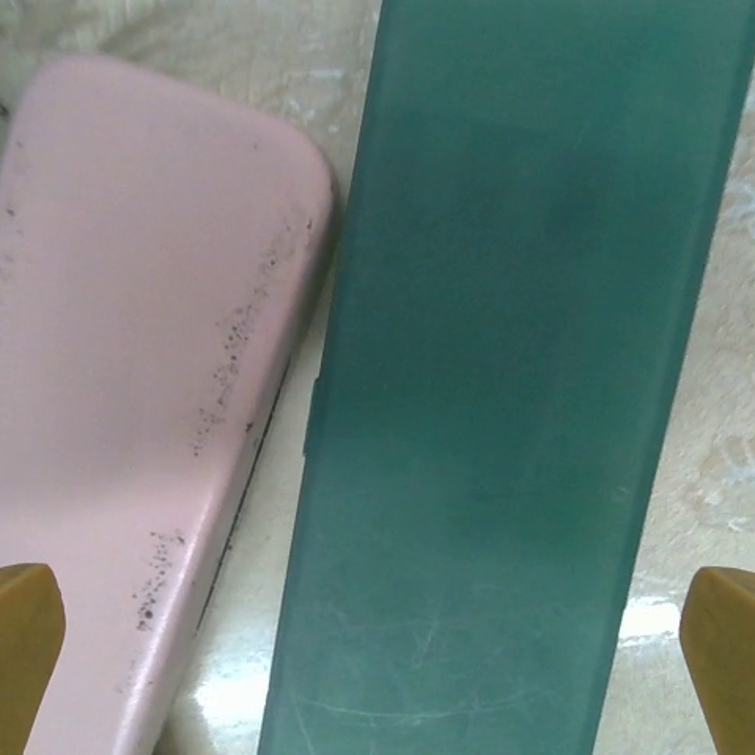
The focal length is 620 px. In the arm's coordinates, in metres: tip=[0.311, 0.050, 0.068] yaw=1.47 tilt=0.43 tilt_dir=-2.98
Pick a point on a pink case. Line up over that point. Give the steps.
Pink case: pixel (118, 378)
Where the gripper would land: (390, 531)
Gap right in the image ≈ -0.055 m
Gap up in the image ≈ 0.032 m
Image right, in the arm's axes = (cos(yaw), sin(yaw)) = (cos(1.47), sin(1.47)) = (0.101, 0.995)
Image up, in the arm's axes = (-sin(yaw), cos(yaw)) = (-0.995, 0.101)
Move = gap right * image right + gap up * image up = -0.055 * (0.101, 0.995) + 0.032 * (-0.995, 0.101) = (-0.037, -0.051) m
Target = tip + move = (0.311, 0.050) + (-0.037, -0.051) = (0.274, -0.001) m
Length of the move = sqrt((-0.037)^2 + (-0.051)^2) = 0.063 m
Lined up to begin with (within 0.02 m)? 0.063 >= 0.02, so no
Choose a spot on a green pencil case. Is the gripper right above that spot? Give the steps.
Green pencil case: pixel (510, 360)
Where the gripper would land: (390, 531)
Gap right in the image ≈ 0.024 m
Gap up in the image ≈ 0.035 m
Image right, in the arm's axes = (cos(yaw), sin(yaw)) = (cos(1.47), sin(1.47)) = (0.101, 0.995)
Image up, in the arm's axes = (-sin(yaw), cos(yaw)) = (-0.995, 0.101)
Move = gap right * image right + gap up * image up = 0.024 * (0.101, 0.995) + 0.035 * (-0.995, 0.101) = (-0.032, 0.027) m
Target = tip + move = (0.311, 0.050) + (-0.032, 0.027) = (0.279, 0.077) m
Length of the move = sqrt((-0.032)^2 + 0.027^2) = 0.042 m
Lined up (within 0.02 m)? 0.042 >= 0.02, so no
